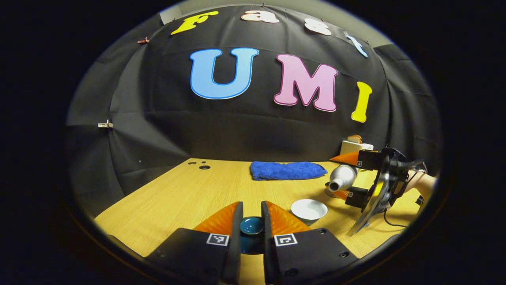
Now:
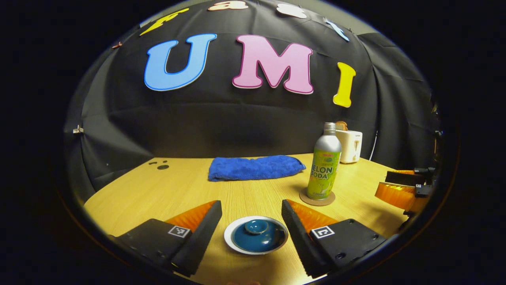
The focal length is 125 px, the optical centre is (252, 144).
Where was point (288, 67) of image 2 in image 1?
[318, 88]
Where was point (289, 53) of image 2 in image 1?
[319, 74]
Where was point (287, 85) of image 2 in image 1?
[316, 104]
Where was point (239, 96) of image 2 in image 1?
[278, 111]
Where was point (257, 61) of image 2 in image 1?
[294, 82]
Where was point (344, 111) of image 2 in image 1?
[359, 125]
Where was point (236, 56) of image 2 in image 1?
[276, 74]
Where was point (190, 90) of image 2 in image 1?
[236, 102]
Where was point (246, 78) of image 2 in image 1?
[285, 96]
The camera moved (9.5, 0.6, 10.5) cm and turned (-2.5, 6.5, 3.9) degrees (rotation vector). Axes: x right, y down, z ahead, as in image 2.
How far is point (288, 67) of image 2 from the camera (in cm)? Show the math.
Same point in image 1: (318, 88)
Lens distortion: too large to triangulate
Estimated depth ~ 43.1 cm
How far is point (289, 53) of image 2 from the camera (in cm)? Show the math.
Same point in image 1: (319, 74)
Lens distortion: too large to triangulate
Estimated depth ~ 40.2 cm
